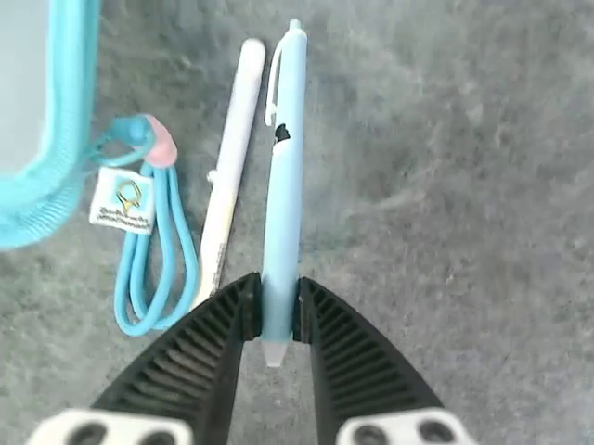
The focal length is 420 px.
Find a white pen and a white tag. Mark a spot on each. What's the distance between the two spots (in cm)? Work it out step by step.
White pen: at (225, 178), depth ≈ 20.3 cm
White tag: at (122, 204), depth ≈ 21.1 cm
Difference in the image plane ≈ 5.5 cm
Depth difference = 21.1 − 20.3 = 0.8 cm
Straight-line distance = √(difference in the image plane² + depth difference²) = √(5.5² + 0.8²) = 5.6 cm
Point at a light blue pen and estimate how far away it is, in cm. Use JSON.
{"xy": [277, 296], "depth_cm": 13.3}
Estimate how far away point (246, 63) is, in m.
0.201
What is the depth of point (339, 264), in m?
0.217
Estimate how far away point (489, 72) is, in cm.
20.9
